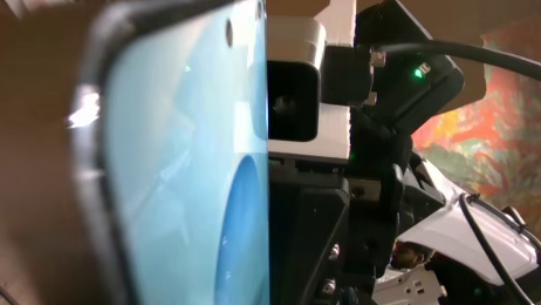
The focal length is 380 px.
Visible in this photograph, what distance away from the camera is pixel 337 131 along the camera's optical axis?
6.07 inches

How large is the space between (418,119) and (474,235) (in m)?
0.161

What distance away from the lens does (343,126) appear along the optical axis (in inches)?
6.02

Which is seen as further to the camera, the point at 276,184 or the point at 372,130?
the point at 372,130

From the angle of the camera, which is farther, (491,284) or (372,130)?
(491,284)

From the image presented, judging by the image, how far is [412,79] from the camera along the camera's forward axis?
0.205 m

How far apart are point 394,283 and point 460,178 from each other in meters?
2.488

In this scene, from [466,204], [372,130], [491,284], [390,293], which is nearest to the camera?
[372,130]

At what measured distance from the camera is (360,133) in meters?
0.229

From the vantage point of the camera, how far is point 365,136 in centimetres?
23.0

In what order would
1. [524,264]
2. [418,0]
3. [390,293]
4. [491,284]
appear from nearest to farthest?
[524,264]
[491,284]
[390,293]
[418,0]

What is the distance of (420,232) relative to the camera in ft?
0.978

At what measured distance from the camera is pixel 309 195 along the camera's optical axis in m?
0.144

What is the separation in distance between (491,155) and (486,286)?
2517 millimetres

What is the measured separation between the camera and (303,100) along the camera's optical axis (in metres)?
0.137

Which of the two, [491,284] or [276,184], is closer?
[276,184]

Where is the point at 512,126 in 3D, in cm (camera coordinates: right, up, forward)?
(161.2, 17.6, 245.6)

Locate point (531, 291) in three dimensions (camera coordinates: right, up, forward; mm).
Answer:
(257, -136, 353)

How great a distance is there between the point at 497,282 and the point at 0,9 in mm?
582

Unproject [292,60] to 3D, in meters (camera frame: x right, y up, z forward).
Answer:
(0.007, 0.029, 0.123)

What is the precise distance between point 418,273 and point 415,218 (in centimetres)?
21.4

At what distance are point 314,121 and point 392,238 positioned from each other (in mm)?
75

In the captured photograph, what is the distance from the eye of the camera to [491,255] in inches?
12.95
